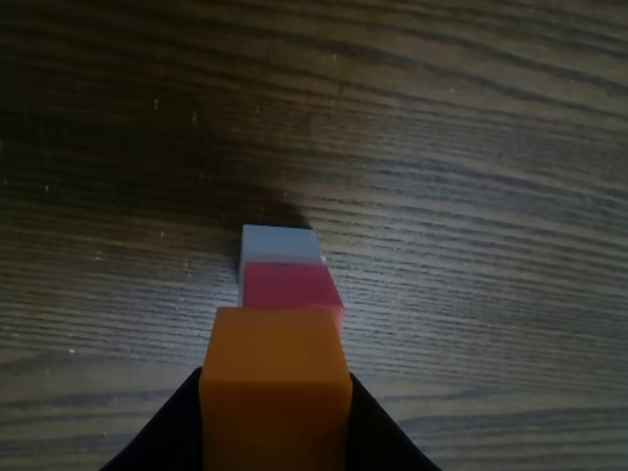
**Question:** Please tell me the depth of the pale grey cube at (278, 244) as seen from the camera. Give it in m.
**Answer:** 0.143m

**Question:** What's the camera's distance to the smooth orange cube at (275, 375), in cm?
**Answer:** 8.0cm

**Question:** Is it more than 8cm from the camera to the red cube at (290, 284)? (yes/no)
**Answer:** yes

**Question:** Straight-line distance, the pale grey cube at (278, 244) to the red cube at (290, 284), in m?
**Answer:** 0.024m

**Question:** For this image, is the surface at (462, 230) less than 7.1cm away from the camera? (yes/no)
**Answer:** no

